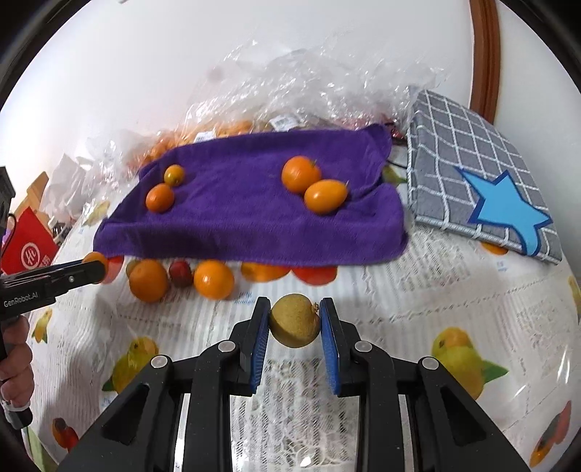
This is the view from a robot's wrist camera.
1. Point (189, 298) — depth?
The camera is 17.6 cm from point (189, 298).
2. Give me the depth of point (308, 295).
I'd estimate 17.0 cm.
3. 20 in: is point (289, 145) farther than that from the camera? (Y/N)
N.
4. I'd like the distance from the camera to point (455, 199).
Depth: 19.0 cm.
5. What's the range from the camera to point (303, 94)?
Its depth is about 33.0 cm.
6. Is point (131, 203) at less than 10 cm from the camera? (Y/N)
N.
